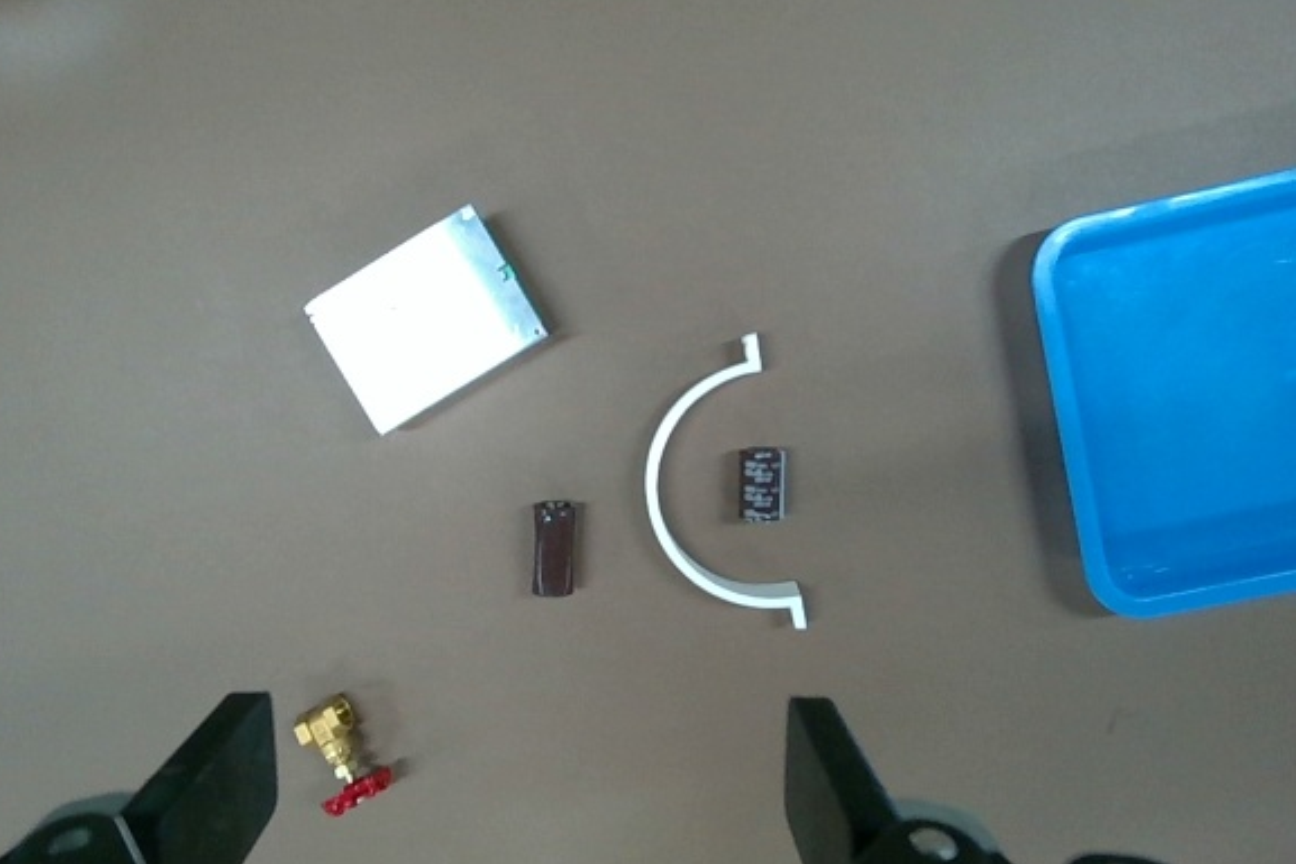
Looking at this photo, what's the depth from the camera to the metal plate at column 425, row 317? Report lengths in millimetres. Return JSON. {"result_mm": 565}
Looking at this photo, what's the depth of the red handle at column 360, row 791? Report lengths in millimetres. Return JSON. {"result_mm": 607}
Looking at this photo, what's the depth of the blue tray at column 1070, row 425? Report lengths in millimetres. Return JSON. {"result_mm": 553}
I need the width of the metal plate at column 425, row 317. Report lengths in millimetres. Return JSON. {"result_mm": 131}
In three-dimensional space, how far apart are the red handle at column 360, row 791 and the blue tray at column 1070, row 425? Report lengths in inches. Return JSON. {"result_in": 21.1}
